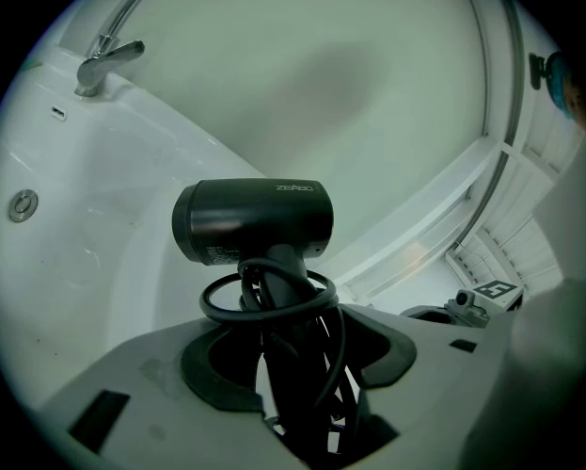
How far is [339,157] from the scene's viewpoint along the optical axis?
0.503m

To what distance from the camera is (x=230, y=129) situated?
0.337m

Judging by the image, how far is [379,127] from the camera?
0.429 metres

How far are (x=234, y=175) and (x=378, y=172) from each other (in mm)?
643

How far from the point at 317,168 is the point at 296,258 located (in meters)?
0.499

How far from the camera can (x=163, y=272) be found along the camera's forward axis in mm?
135

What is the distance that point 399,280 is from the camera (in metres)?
1.943

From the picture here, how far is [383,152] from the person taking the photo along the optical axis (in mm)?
516

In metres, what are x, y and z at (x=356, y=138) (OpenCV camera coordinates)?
(0.238, -0.365, 0.454)

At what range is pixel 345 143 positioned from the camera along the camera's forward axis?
46.3 centimetres

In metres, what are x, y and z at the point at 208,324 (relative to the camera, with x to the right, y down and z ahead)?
(-0.051, 0.054, 0.070)

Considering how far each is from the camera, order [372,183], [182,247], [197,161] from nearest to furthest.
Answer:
[182,247] < [197,161] < [372,183]

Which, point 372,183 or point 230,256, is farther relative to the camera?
point 372,183

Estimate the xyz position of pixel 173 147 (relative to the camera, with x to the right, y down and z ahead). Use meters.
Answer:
(-0.232, -0.171, 0.203)

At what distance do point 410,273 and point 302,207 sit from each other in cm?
280.7

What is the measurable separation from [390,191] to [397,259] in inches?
47.04

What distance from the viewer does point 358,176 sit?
23.35 inches

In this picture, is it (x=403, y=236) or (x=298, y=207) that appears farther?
(x=403, y=236)

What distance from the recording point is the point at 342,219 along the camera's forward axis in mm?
793

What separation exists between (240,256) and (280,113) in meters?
0.437

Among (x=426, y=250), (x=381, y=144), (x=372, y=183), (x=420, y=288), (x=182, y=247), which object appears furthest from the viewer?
(x=420, y=288)

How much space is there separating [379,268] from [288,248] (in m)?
1.891

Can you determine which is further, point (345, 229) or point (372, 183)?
point (345, 229)
